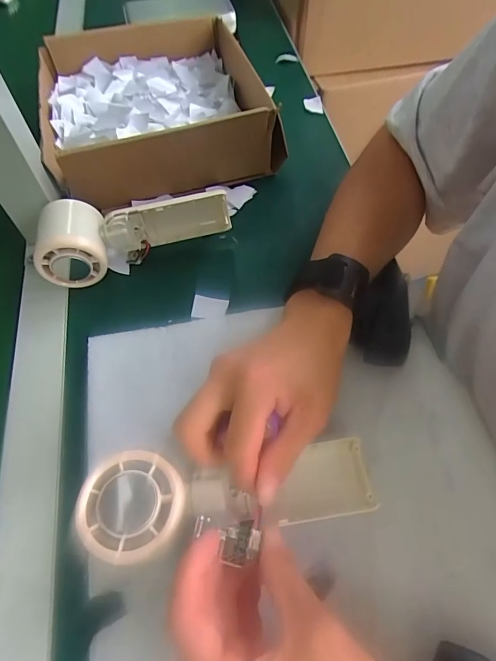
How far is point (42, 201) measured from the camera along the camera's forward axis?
0.342m

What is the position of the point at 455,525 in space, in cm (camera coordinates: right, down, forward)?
(13.2, 12.4, 25.0)

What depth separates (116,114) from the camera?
0.386m

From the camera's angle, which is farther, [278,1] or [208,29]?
[278,1]

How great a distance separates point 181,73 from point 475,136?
13.55 inches

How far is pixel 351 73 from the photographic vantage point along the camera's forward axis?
0.642 meters

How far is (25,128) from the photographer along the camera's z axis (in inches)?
12.75

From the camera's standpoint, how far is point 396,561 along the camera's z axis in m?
0.243

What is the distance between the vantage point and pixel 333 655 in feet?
0.531

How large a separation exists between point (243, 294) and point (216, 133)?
15.2 centimetres

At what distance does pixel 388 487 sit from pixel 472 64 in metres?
0.286

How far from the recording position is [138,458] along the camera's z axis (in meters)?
0.222

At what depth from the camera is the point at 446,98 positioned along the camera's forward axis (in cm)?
28.5

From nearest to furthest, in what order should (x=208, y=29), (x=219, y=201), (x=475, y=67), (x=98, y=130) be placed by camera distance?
(x=475, y=67) → (x=219, y=201) → (x=98, y=130) → (x=208, y=29)

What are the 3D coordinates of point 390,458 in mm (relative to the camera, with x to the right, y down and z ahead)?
(97, 87, 270)

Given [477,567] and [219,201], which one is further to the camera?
[219,201]

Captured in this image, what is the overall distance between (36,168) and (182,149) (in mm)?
124

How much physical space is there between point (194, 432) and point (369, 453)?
0.127m

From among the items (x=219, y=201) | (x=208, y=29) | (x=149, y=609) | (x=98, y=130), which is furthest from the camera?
(x=208, y=29)

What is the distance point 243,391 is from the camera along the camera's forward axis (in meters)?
0.214

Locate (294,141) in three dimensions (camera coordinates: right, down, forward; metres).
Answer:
(0.052, -0.215, 0.449)

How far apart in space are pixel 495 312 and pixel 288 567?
19.4cm

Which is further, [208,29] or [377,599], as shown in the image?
[208,29]
